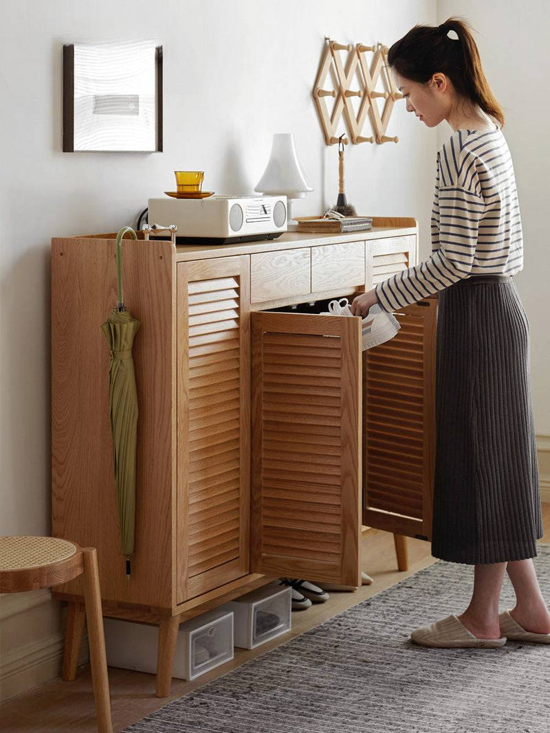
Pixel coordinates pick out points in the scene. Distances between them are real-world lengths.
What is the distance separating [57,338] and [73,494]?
0.36 meters

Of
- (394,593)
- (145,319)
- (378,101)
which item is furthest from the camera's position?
(378,101)

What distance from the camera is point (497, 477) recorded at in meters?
2.64

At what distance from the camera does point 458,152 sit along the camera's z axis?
2482 mm

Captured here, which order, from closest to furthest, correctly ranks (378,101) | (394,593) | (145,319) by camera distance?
(145,319) → (394,593) → (378,101)

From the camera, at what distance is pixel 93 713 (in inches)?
93.7

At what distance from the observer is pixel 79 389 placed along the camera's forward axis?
245 cm

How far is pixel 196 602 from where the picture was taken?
97.3 inches

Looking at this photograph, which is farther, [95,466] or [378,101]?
[378,101]

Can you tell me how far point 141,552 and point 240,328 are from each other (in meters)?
0.56

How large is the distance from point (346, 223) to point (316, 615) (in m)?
1.09

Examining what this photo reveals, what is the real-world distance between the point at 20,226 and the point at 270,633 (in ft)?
3.96

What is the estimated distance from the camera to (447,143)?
2521mm

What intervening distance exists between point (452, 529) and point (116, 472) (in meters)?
0.86

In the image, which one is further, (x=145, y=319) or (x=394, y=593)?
(x=394, y=593)

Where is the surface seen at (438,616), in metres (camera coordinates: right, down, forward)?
(0.44, 0.68, 2.96)

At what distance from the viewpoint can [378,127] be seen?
391 centimetres

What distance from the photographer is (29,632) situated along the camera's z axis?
99.3 inches

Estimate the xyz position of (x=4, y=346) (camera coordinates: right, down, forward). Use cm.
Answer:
(-59, -4, 238)

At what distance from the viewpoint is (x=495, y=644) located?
273cm

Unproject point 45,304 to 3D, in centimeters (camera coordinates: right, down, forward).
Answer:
(-52, -14, 248)

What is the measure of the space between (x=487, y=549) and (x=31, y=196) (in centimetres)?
135

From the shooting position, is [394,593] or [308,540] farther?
[394,593]
